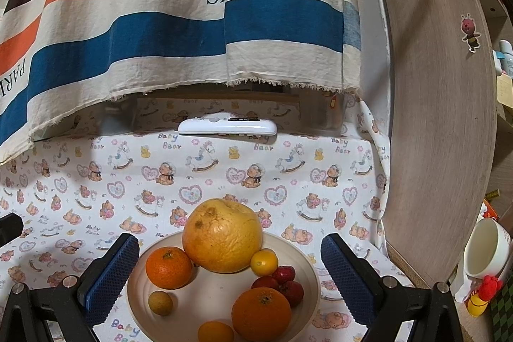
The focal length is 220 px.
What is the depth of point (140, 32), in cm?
21.8
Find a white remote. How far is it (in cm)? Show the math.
Location: (227, 126)
Edge pixels: (178, 126), (277, 127)
Apparent size = √((277 - 178)² + (127 - 126)²) = 99 px
True size ≈ 14.0 cm
Depth = focal length × true size / apparent size = 220 × 14.0 / 99 = 31.1 cm
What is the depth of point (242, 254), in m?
0.21
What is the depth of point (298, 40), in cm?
21.2
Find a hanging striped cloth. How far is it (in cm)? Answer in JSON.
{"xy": [160, 20], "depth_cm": 22.9}
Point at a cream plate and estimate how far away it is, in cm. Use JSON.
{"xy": [306, 283], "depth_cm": 19.9}
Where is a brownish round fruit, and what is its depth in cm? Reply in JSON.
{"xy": [160, 303], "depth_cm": 16.7}
